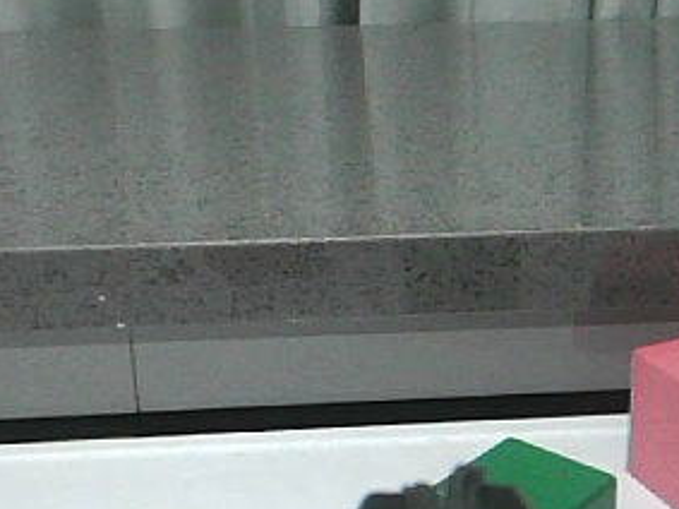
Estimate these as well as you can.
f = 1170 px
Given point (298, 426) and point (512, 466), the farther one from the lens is point (298, 426).
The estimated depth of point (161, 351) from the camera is 55.9 centimeters.
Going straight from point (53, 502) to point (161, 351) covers 8.5 centimeters.
